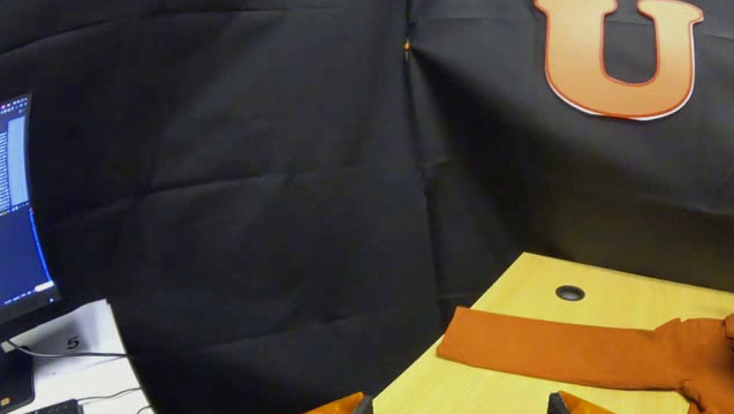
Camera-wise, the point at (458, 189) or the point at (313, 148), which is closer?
the point at (313, 148)
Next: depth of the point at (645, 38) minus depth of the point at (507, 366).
7.1 centimeters
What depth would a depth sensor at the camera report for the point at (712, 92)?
38.4 centimeters
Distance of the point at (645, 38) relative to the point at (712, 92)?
16.0 centimeters
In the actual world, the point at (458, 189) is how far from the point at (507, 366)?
45.4 centimeters
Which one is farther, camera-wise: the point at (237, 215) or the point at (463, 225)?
the point at (463, 225)
